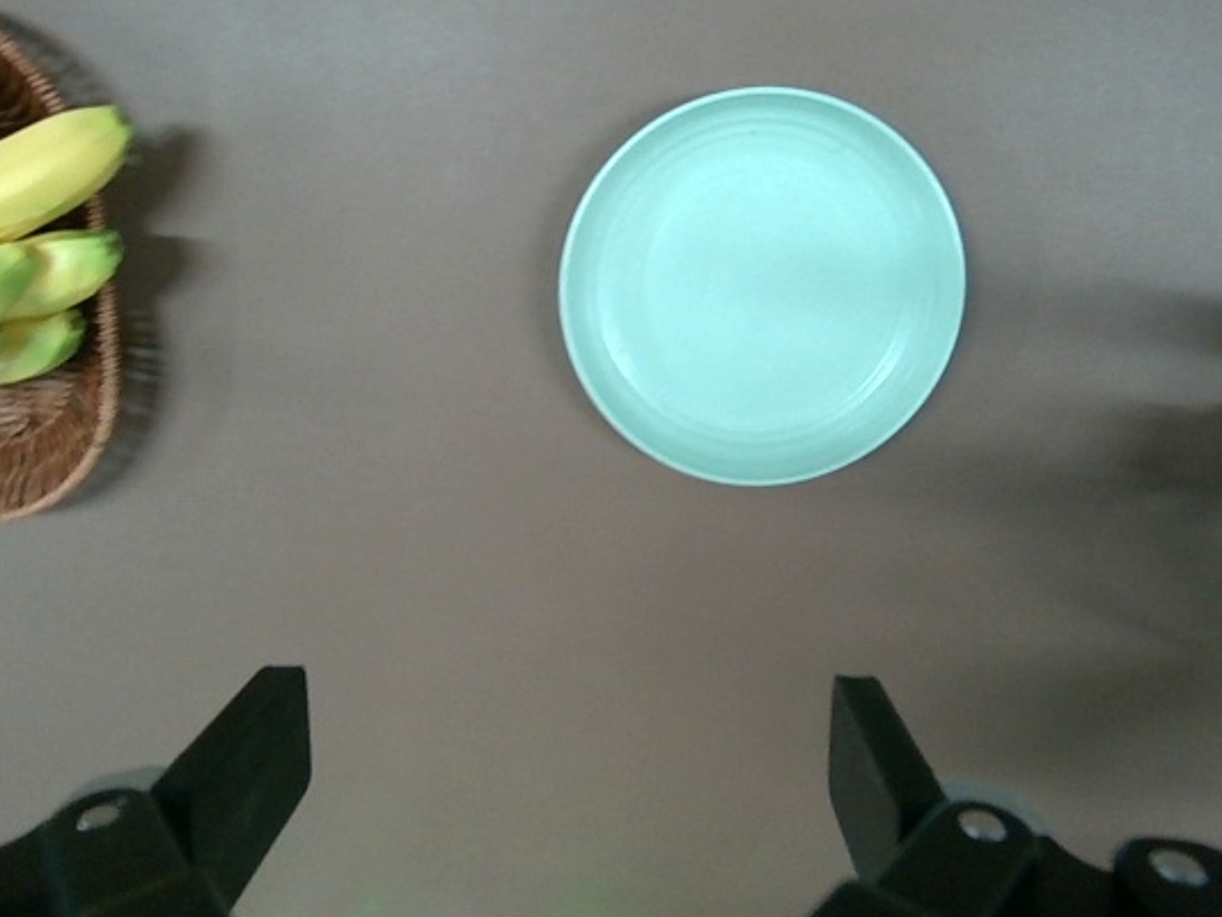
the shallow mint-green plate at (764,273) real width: 8.0 inches.
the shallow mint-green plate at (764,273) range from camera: 18.1 inches.
